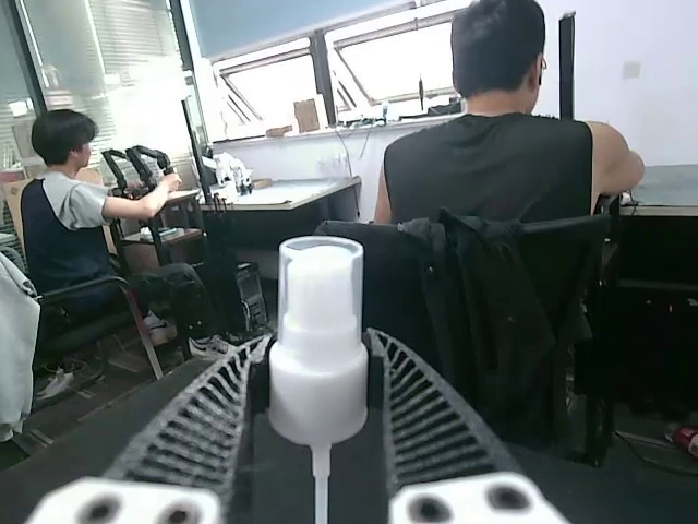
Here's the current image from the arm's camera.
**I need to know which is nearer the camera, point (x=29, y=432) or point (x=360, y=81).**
Point (x=29, y=432)

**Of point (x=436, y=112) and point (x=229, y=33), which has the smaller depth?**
Point (x=436, y=112)

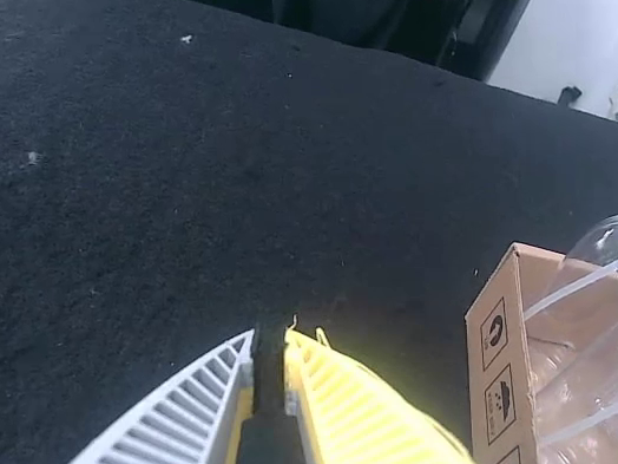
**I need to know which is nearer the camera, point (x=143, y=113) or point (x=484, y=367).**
Point (x=484, y=367)

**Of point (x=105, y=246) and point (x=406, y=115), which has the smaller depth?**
Point (x=105, y=246)

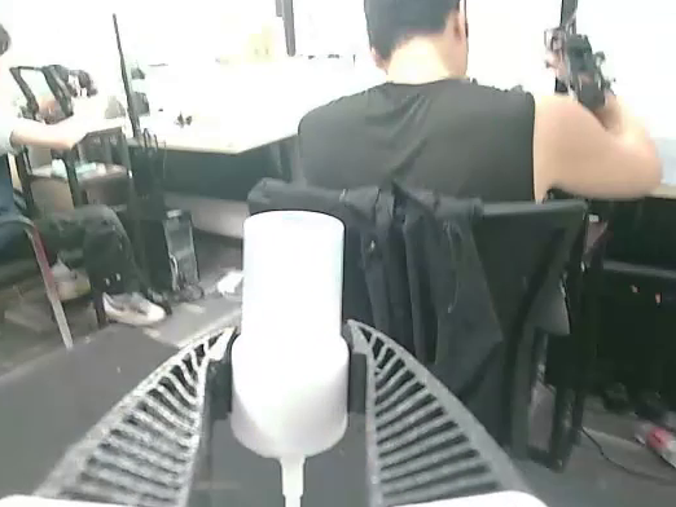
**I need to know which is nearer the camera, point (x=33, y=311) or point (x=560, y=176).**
Point (x=560, y=176)

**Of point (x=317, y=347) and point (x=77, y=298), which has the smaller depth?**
Point (x=317, y=347)

